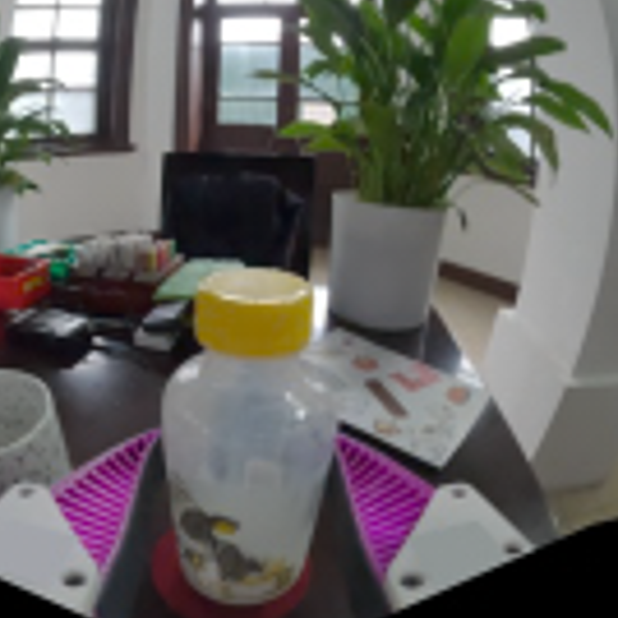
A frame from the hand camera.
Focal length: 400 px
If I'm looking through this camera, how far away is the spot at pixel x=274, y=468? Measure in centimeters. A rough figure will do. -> 13 centimeters
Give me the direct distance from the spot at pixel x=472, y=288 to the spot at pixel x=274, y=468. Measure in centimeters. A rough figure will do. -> 330 centimeters
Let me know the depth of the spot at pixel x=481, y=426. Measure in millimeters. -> 342 millimeters
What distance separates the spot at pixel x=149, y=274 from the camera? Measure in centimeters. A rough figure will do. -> 50 centimeters
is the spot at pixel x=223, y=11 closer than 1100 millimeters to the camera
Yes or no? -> No
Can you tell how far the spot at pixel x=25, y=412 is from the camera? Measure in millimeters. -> 211 millimeters
